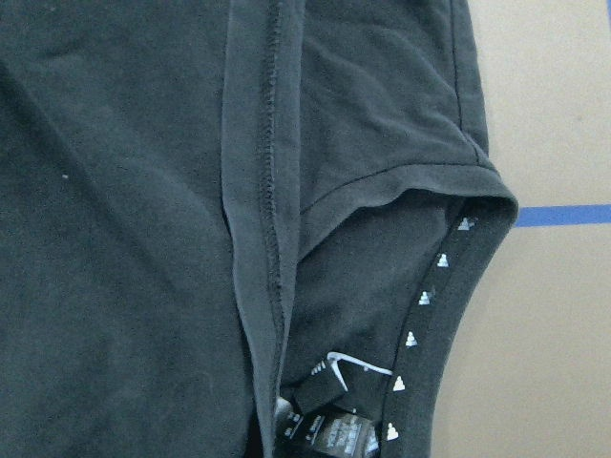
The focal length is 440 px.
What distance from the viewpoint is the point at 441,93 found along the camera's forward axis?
21.5cm

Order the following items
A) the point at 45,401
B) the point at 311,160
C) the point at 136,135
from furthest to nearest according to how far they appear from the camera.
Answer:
the point at 311,160, the point at 136,135, the point at 45,401

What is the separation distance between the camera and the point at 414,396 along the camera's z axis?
0.625 ft

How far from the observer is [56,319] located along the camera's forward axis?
16.8 cm

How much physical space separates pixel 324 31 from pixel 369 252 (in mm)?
105

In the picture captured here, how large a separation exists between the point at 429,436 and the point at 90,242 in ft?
0.531

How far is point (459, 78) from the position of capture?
0.717ft

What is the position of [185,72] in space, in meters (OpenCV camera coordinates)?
(-0.052, -0.066, 0.188)

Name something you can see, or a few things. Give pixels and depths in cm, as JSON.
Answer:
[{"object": "shirt", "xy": [124, 239], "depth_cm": 16.9}]

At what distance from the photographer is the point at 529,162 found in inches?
9.07

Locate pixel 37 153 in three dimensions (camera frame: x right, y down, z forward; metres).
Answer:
(-0.106, -0.029, 0.173)

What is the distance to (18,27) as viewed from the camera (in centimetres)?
17.5

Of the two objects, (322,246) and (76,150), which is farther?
(322,246)

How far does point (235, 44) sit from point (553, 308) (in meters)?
0.198

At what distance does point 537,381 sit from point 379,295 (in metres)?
0.094

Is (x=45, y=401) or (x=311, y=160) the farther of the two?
(x=311, y=160)

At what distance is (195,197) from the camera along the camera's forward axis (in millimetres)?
176

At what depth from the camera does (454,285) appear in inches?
8.07
